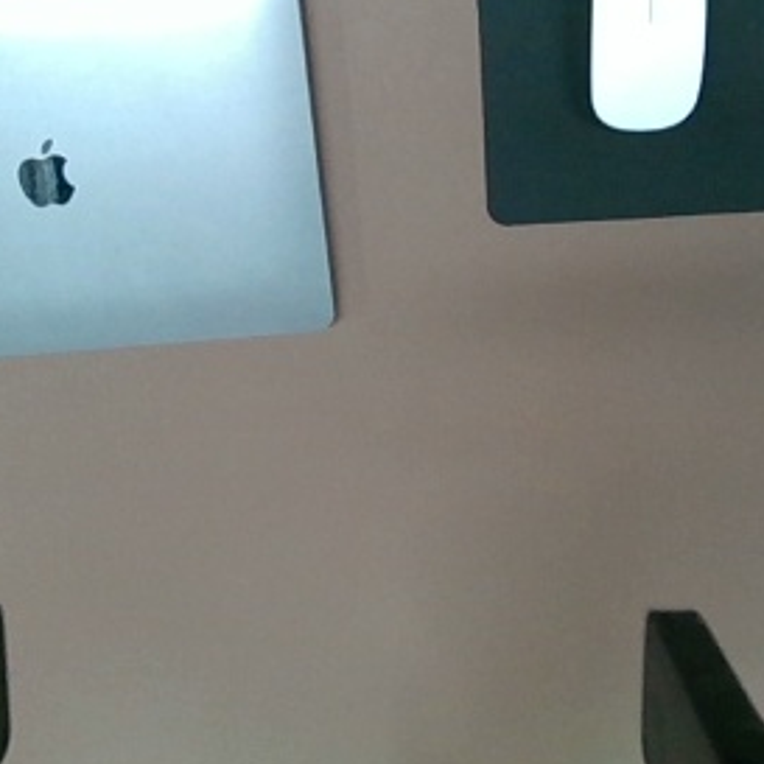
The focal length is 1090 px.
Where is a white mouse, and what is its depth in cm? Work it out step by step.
Pixel: (650, 18)
Opposite edges: (591, 19), (706, 19)
Size in the image = 706 - 591 = 115 px
Physical size: about 6.0 cm
Distance = focal length * physical size / size in the image = 1090 * 6.0 / 115 = 56.9 cm
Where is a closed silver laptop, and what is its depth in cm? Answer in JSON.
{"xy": [40, 158], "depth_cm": 59.7}
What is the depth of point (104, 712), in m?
0.688
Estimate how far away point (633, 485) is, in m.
0.642
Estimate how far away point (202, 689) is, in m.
0.682
